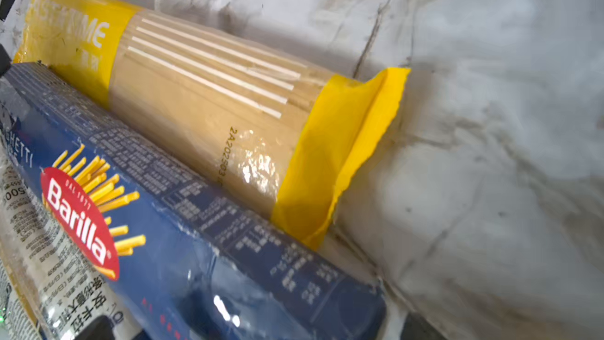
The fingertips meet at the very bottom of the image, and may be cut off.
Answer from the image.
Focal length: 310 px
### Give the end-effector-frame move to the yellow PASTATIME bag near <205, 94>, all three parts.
left: 0.9 inches; up: 1.8 inches; forward: 3.1 inches

